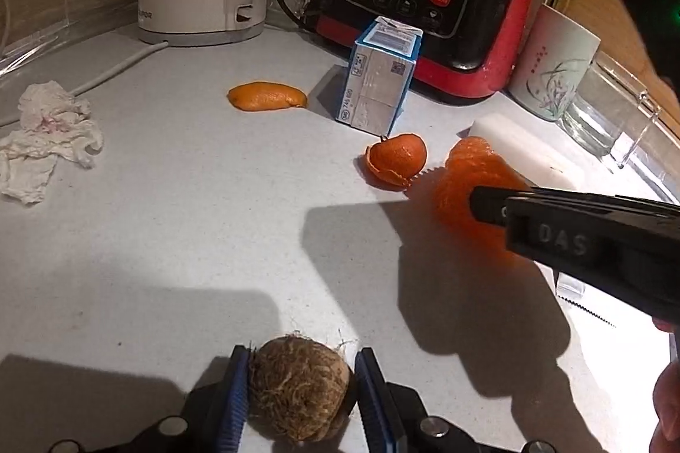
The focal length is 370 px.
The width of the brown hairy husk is 30 millimeters.
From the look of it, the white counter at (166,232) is 164 millimeters from the camera.
